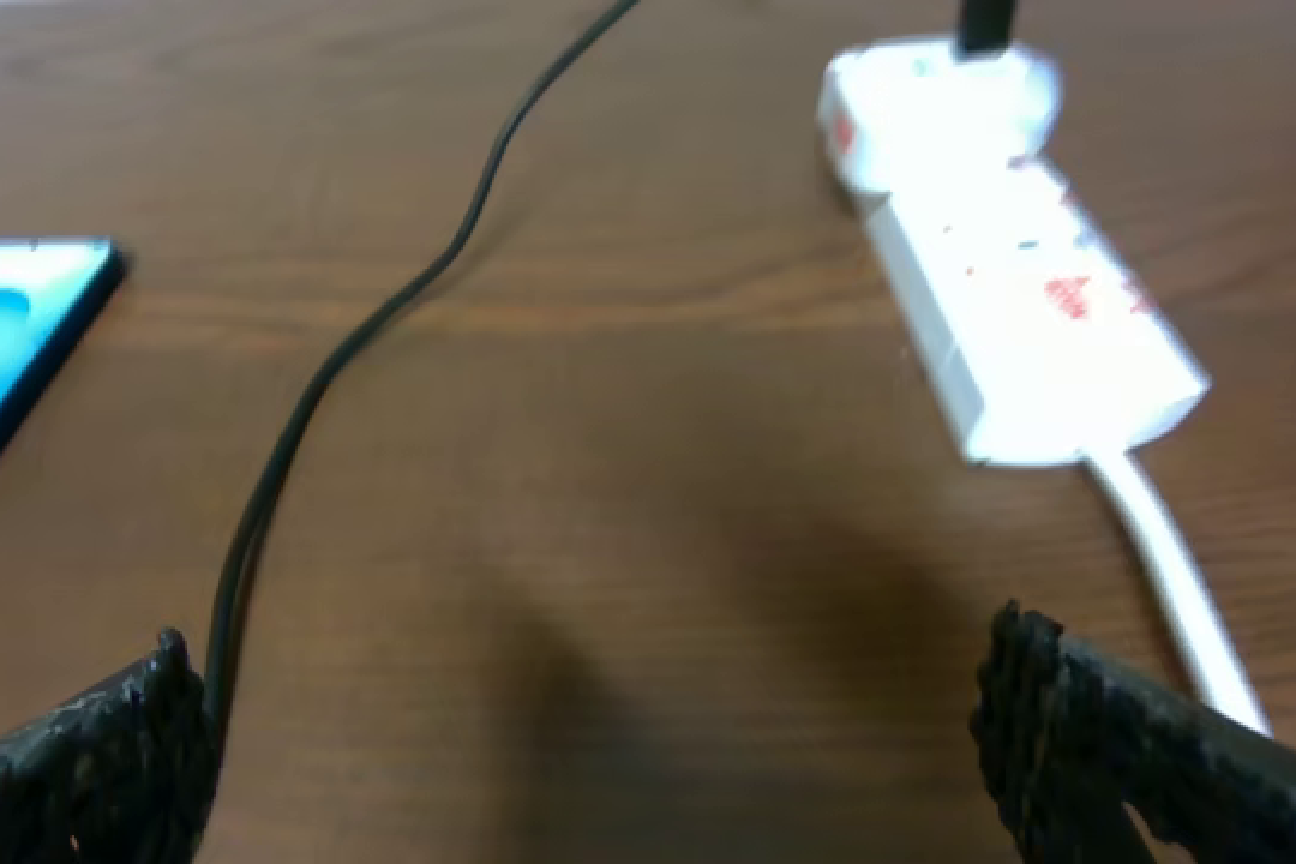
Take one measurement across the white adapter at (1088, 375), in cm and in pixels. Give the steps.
Real size ≈ 7.1 cm
Edge pixels: (956, 440), (1174, 334)
Size in the image = √((1174 − 956)² + (440 − 334)²) = 242 px
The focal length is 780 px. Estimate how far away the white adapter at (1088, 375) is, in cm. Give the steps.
Distance = focal length × real size / size in the image = 780 × 7.1 / 242 = 22.9 cm
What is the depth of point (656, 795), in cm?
17.2
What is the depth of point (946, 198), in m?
0.27
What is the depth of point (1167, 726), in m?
0.07
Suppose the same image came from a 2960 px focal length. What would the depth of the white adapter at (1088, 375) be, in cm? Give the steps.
Distance = focal length × real size / size in the image = 2960 × 7.1 / 242 = 86.8 cm
